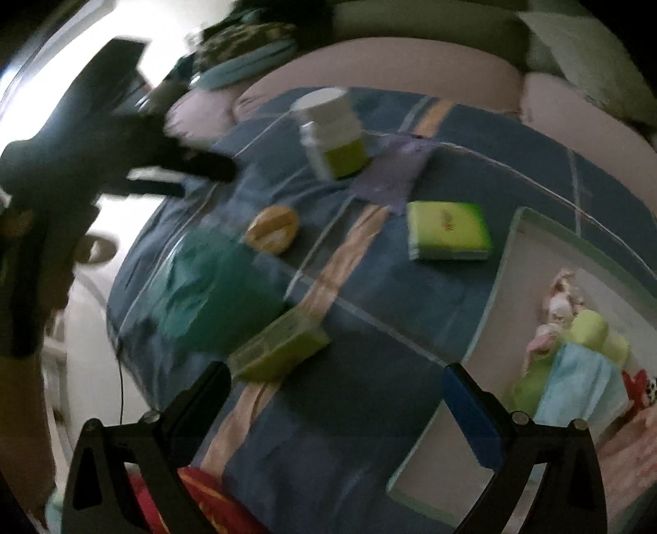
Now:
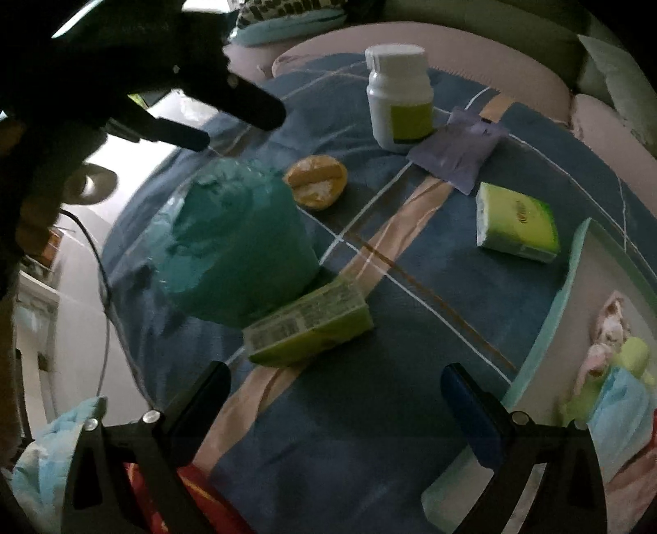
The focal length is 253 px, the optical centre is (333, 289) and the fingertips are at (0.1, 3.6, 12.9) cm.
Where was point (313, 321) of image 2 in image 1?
[273, 345]
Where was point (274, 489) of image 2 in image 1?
[270, 484]
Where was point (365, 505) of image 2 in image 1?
[345, 491]
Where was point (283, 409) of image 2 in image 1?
[270, 417]
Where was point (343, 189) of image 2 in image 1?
[296, 232]
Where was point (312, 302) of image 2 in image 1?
[272, 330]
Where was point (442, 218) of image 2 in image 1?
[380, 241]
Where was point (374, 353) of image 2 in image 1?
[332, 365]
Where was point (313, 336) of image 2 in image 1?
[278, 356]
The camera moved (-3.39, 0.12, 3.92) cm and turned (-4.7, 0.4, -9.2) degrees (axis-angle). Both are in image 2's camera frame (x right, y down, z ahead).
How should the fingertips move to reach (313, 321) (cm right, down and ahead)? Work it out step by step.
Same point in image 1: (273, 345)
Lens distortion: small
With the camera's turn undone = (273, 345) rotated by (4.7, -0.4, 9.2) degrees = (265, 313)
Disparity in x = 265 - 313 = -48 px
Pixels from centre = 265 - 333 = -68 px
Depth = (focal length * move right - pixels from centre * move ahead) / disparity = (253 * (-3.39) - (-68) * 3.92) / (-48) = (-857.67 - (-266.56)) / (-48) = -591.11 / (-48) = 12.3 cm
Right of the camera = (x - centre x) * depth / focal length = (313 - 333) * 12.3 / 253 = -1.0 cm
Down from the camera = (y - centre y) * depth / focal length = (321 - 289) * 12.3 / 253 = 1.6 cm
Offset = (right, down, depth) - fingertips = (-1.0, 1.6, 12.3) - (0.1, 3.6, 12.9) = (-1.1, -2.0, -0.6) cm
Would closing now pinch that exact spot? no
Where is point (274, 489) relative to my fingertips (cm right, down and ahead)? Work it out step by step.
Same point in image 1: (270, 484)
Lens distortion: large, but it mostly cancels out here
With the camera's turn undone = (270, 484) rotated by (4.7, -0.4, 9.2) degrees = (244, 442)
Disparity in y = 442 - 489 = -47 px
Pixels from centre = 442 - 289 = 153 px
Depth = (focal length * move down - pixels from centre * move ahead) / disparity = (253 * 0.12 - 153 * 3.92) / (-47) = (30.36 - 599.76) / (-47) = -569.4 / (-47) = 12.1 cm
Right of the camera: about -3.8 cm
Down from the camera: about 12.8 cm
Offset = (right, down, depth) - fingertips = (-3.8, 12.8, 12.1) - (0.1, 3.6, 12.9) = (-3.9, 9.2, -0.8) cm
Would closing now pinch that exact spot? no
